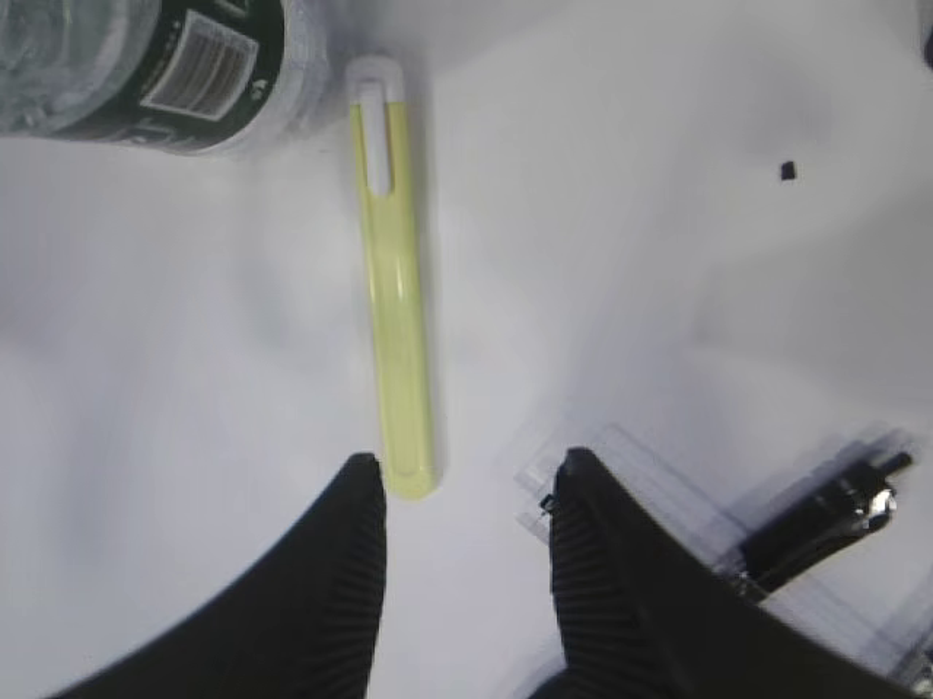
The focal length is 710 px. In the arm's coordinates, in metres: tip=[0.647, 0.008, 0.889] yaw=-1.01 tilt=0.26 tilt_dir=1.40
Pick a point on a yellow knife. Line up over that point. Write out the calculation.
Yellow knife: at (373, 76)
Spot straight below the gripper: (518, 331)
Offset right in the image ≈ -0.042 m
Offset up in the image ≈ 0.071 m
Image right, in the arm's axes = (cos(yaw), sin(yaw)) = (cos(-1.01), sin(-1.01)) = (0.532, -0.847)
Image up, in the arm's axes = (-sin(yaw), cos(yaw)) = (0.847, 0.532)
Move = offset right · image right + offset up · image up = -0.042 · (0.532, -0.847) + 0.071 · (0.847, 0.532) = (0.038, 0.073) m
Goal = tip + move = (0.647, 0.008) + (0.038, 0.073) = (0.685, 0.081) m
Length of the move = √(0.038² + 0.073²) = 0.082 m
Lined up before the move (within 0.02 m)? 0.082 ≥ 0.02, so no
